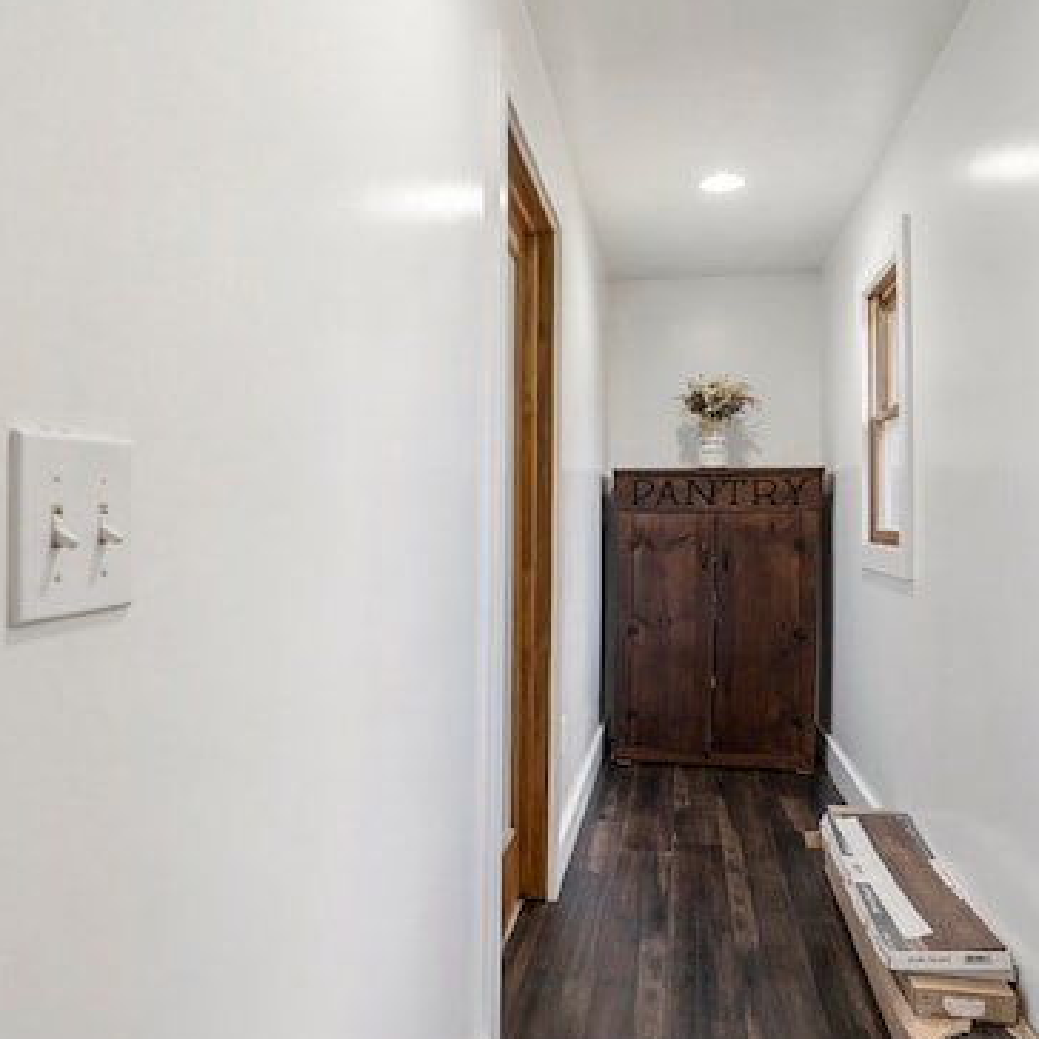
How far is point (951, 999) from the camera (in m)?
2.02
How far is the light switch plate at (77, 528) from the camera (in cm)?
60.7
